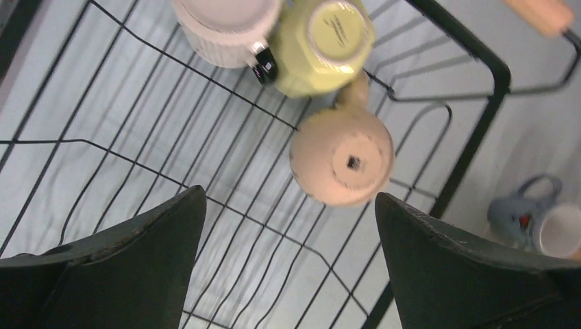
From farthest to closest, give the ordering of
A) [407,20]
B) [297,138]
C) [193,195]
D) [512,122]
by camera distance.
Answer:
[512,122]
[407,20]
[297,138]
[193,195]

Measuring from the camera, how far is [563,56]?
420 mm

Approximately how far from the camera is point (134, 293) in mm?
84

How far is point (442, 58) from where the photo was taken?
384 mm

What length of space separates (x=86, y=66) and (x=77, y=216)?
16.4 centimetres

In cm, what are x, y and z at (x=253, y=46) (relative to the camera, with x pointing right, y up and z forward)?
(-3.0, 9.3, 22.8)

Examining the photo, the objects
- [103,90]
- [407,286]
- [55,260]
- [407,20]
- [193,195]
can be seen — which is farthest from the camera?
[407,20]

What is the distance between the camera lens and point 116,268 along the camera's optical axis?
7.5cm

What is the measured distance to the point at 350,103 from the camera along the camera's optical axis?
28.1cm

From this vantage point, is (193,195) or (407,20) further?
(407,20)

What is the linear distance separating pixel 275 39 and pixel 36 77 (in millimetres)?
258

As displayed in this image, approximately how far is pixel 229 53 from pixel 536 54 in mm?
438

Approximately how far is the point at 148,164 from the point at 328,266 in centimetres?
26.0

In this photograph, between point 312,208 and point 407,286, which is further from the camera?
point 312,208

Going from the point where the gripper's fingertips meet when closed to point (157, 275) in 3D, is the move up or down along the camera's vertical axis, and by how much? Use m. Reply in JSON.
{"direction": "down", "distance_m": 0.019}

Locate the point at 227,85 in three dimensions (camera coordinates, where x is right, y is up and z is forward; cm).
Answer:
(-7.3, 9.2, 33.7)

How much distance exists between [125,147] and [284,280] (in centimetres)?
25.0

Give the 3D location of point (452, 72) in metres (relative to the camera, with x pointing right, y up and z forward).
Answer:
(0.214, 0.125, 0.390)

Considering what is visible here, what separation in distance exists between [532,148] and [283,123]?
37.5cm

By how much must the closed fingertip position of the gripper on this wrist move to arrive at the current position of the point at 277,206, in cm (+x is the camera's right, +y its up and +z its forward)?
(-1.6, -3.3, 22.0)

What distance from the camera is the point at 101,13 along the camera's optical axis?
303mm

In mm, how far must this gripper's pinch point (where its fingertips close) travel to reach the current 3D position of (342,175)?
117

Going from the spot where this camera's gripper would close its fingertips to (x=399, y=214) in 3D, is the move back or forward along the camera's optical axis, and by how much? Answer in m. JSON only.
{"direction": "back", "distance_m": 0.031}

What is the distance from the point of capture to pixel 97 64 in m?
0.309

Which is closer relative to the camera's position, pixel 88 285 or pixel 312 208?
pixel 88 285

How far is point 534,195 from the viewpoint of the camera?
44.1 centimetres

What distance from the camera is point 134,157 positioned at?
0.329m
